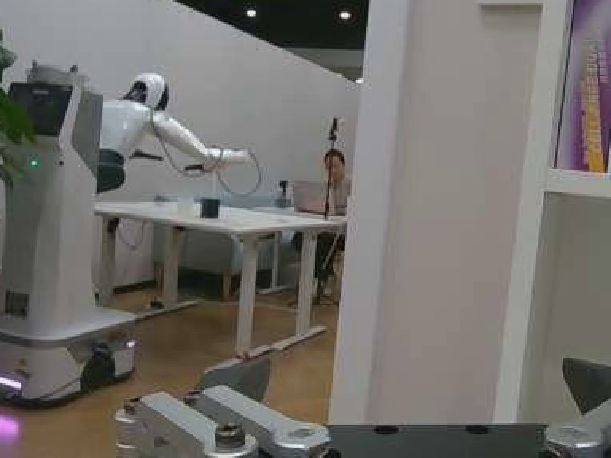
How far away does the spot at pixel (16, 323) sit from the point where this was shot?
8.6 ft or so.
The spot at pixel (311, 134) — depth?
The spot at pixel (311, 134) sits about 21.2 ft away.
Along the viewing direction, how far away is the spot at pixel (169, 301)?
14.1 ft or so.
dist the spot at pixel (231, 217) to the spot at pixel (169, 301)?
That's roughly 3.3 ft.
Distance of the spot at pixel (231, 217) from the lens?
Roughly 11.8 ft from the viewpoint.
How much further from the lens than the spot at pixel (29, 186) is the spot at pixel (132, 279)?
My estimate is 6.6 ft.
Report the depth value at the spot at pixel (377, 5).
I'd estimate 2.5 ft.
